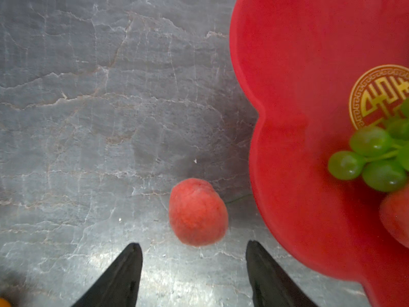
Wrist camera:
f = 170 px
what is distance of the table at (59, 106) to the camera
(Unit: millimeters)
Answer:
~136 millimeters
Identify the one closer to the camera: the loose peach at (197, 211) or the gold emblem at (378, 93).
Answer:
the loose peach
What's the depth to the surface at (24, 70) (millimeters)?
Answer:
~137 millimeters
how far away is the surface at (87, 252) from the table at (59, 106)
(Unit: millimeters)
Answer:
~115 millimeters
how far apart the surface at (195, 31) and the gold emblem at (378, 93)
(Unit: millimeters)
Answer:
~147 millimeters
